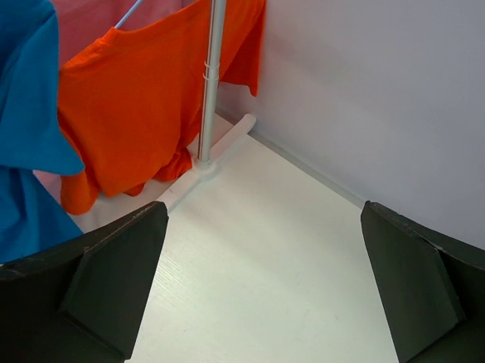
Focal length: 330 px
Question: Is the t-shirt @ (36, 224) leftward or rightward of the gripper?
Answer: left

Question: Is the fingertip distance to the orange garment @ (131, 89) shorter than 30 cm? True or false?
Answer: false

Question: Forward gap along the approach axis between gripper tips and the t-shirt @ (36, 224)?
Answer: about 5.8 in

